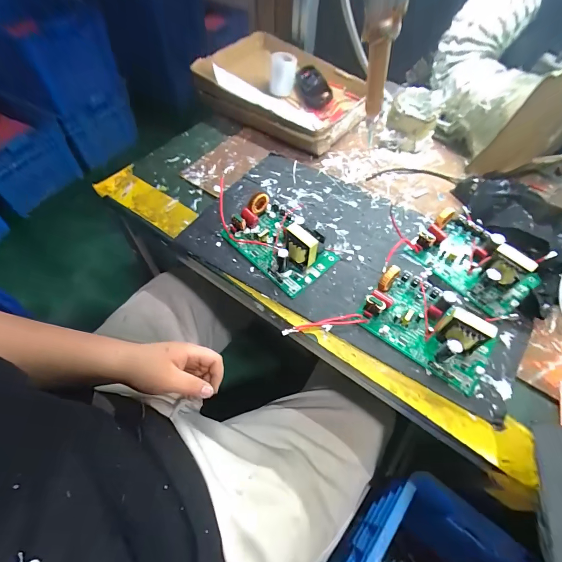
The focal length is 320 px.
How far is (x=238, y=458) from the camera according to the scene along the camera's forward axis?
1.372 ft

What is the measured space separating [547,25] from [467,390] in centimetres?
56.7

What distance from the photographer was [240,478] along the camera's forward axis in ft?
1.290

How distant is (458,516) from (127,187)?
0.679m

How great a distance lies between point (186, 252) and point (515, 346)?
1.428 feet

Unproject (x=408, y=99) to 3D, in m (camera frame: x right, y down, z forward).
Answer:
(0.212, -0.302, 0.537)

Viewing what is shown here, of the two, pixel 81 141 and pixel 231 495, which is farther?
pixel 81 141

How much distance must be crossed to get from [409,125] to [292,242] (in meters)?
0.311

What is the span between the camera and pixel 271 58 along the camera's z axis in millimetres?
587

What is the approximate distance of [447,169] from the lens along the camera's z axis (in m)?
0.557

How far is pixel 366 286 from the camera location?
428mm

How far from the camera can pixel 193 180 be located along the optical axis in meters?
0.546

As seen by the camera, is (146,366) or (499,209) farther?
(499,209)

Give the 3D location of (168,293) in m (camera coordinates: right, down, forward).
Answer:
(-0.220, 0.025, 0.635)

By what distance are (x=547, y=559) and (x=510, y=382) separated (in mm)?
156

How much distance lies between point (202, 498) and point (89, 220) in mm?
1538

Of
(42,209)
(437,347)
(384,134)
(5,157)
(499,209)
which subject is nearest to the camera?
(437,347)

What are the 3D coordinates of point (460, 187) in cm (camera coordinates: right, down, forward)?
(28.6, -15.0, 51.6)

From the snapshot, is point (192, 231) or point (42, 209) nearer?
point (192, 231)

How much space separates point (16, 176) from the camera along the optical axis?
1.347 meters

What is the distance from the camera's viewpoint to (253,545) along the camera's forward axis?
1.166 ft

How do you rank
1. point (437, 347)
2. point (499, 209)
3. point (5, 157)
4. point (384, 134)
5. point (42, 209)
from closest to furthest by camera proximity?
point (437, 347)
point (499, 209)
point (384, 134)
point (5, 157)
point (42, 209)

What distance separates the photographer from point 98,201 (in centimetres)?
150.5
